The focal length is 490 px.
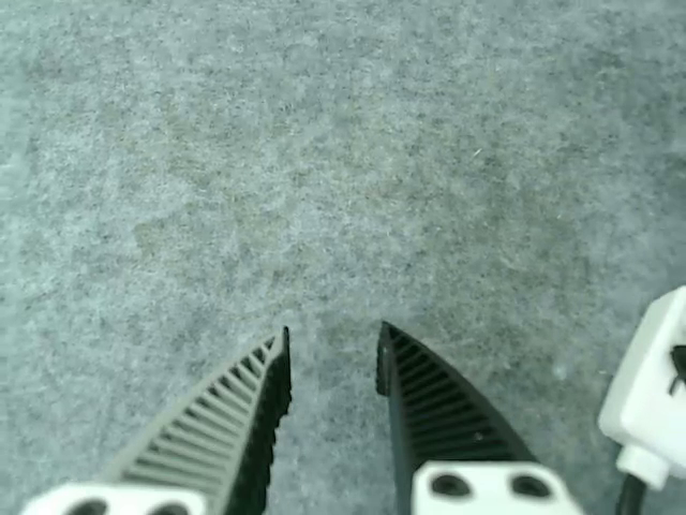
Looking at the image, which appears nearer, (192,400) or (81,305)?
(192,400)

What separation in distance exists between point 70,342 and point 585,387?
17.3 cm

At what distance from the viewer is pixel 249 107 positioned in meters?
0.18

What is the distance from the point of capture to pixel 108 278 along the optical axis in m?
0.17

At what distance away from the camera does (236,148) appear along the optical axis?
177 millimetres

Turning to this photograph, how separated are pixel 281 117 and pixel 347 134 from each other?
25mm

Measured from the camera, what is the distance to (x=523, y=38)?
178 millimetres

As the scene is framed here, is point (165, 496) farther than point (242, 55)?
No

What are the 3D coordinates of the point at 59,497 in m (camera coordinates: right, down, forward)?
(-0.041, 0.036, 0.073)

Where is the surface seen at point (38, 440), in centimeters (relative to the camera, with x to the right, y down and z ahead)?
(-9.8, 6.2, 16.1)

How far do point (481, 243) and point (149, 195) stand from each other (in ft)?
0.39

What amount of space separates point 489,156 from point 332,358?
3.51 inches

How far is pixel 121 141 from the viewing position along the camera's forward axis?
0.18 m

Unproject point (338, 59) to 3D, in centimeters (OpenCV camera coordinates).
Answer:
(0.2, -7.2, 18.0)

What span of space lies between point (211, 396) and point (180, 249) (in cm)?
8.3

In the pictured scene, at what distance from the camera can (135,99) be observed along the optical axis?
18.1 cm

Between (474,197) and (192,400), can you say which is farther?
(474,197)

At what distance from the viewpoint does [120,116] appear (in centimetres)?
18.0

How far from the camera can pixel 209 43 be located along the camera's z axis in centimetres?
18.3

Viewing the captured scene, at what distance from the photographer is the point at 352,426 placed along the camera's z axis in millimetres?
159

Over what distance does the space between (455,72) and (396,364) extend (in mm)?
118
